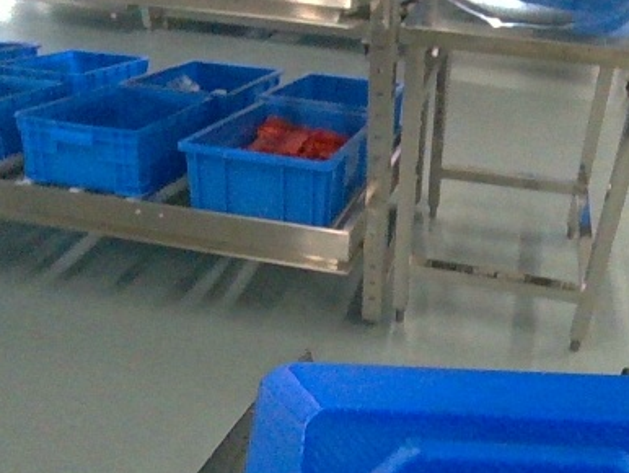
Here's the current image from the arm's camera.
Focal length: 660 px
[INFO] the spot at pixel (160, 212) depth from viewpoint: 1564 millimeters
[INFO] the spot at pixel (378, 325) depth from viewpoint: 1745 millimeters
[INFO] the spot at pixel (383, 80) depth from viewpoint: 1369 millimeters
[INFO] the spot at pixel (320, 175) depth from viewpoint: 1411 millimeters
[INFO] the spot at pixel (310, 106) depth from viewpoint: 1852 millimeters
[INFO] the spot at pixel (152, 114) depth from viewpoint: 2003 millimeters
